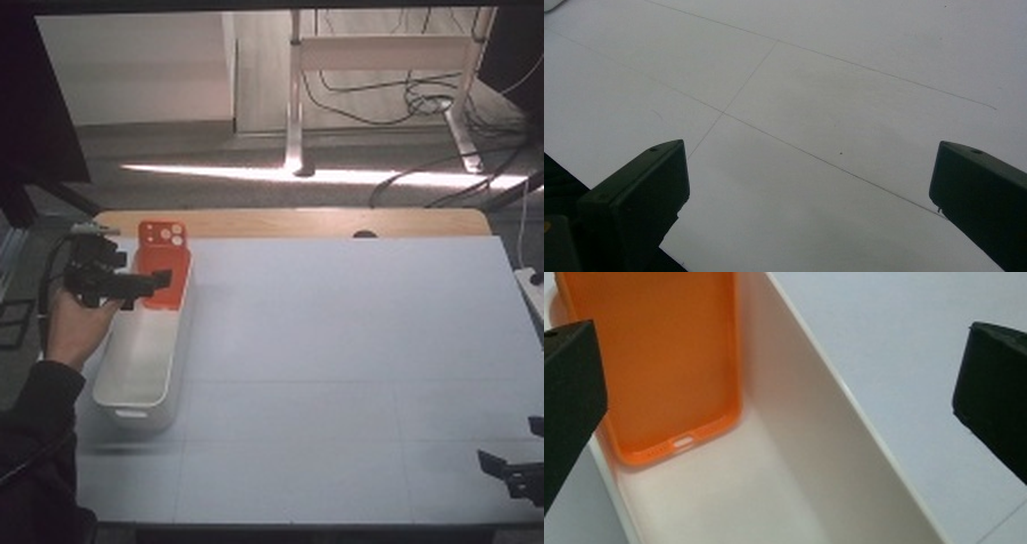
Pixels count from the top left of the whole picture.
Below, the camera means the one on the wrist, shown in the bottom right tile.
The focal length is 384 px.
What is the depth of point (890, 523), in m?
0.156
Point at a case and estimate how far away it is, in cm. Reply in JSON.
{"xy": [647, 327], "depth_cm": 17.5}
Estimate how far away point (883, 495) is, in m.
0.153
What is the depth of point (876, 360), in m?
0.281
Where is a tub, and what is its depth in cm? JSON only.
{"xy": [841, 398], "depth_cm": 15.5}
